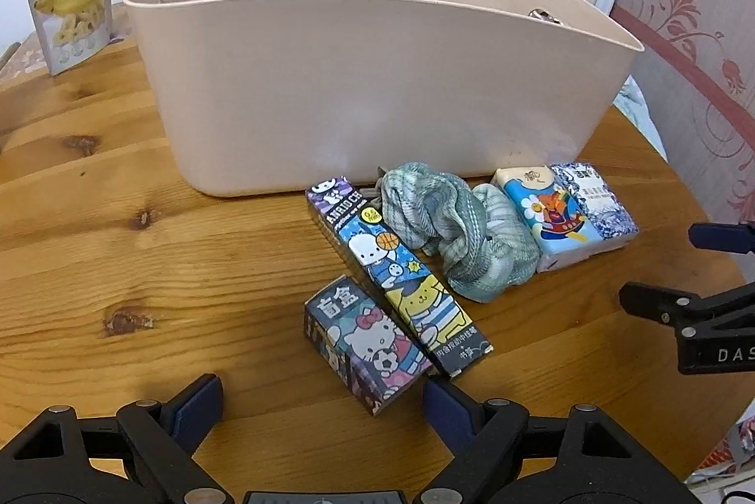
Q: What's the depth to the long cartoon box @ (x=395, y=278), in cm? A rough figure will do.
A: 17 centimetres
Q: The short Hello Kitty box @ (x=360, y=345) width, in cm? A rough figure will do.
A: 3 centimetres
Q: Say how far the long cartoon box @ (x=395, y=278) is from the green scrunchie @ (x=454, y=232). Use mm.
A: 33 millimetres
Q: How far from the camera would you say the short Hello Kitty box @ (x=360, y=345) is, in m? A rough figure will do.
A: 0.15 metres
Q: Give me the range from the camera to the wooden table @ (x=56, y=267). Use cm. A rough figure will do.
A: 19 centimetres
